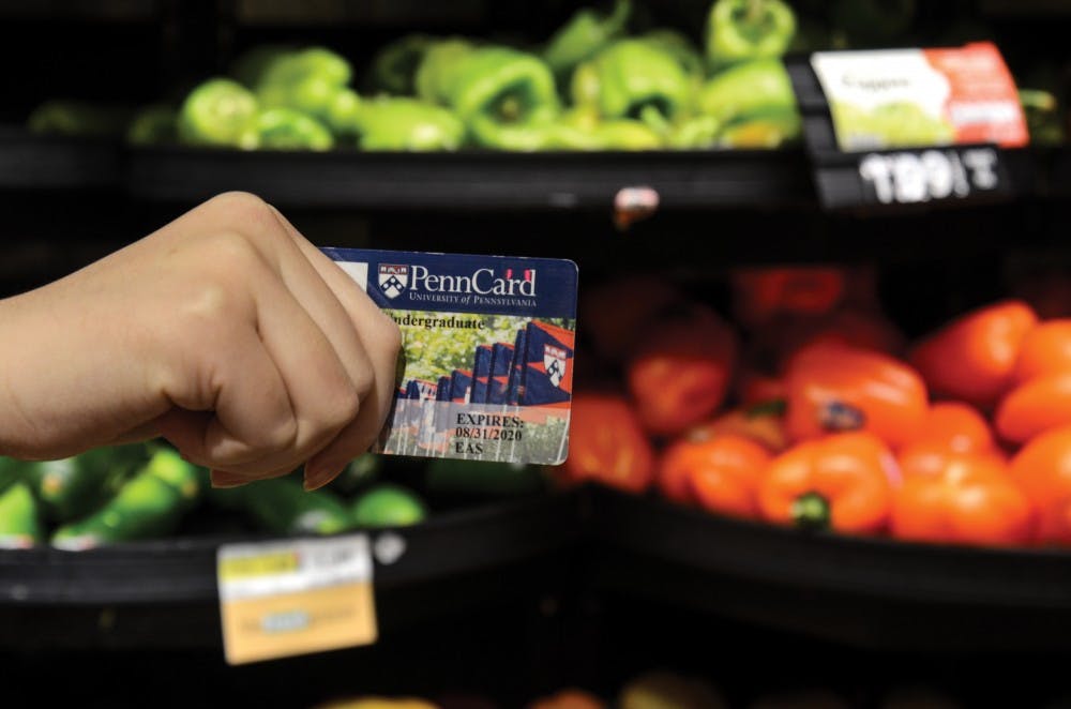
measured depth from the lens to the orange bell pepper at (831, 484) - 103.3 centimeters.
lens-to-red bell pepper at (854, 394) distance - 108.8 centimeters.
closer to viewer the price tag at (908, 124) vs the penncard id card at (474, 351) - The penncard id card.
